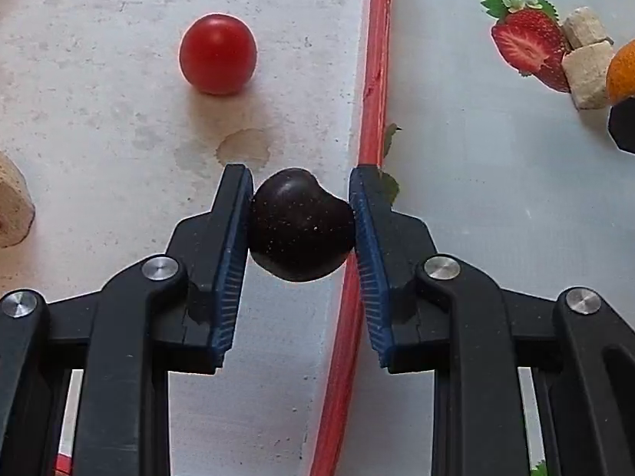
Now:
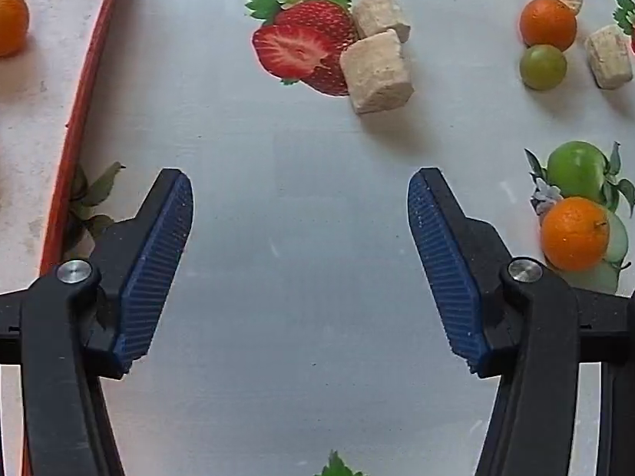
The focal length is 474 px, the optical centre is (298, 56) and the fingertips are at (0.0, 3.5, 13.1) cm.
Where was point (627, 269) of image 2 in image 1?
out of view
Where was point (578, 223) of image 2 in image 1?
out of view
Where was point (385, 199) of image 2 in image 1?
[600, 181]
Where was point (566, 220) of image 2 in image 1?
out of view
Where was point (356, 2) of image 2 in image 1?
[569, 16]
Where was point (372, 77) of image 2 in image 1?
[598, 77]
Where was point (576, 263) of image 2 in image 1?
out of view
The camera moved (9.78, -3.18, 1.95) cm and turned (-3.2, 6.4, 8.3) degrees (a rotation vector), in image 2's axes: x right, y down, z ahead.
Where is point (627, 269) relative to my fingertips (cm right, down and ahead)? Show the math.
Match in image 1: out of view, so can't triangulate
Depth by eye ≈ 18.4 cm
Right of the camera ≈ 17.2 cm
Down from the camera ≈ 11.1 cm
Offset = (right, down, depth) - fingertips = (17.2, 11.1, 18.4) - (0.0, 3.5, 13.1) = (17.2, 7.6, 5.3) cm
Between the fingers? no
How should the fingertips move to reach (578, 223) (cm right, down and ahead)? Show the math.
Match in image 1: out of view, so can't triangulate
Depth by eye ≈ 17.0 cm
Right of the camera ≈ 12.1 cm
Down from the camera ≈ 7.3 cm
Offset = (right, down, depth) - fingertips = (12.1, 7.3, 17.0) - (0.0, 3.5, 13.1) = (12.1, 3.8, 3.9) cm
Between the fingers? no
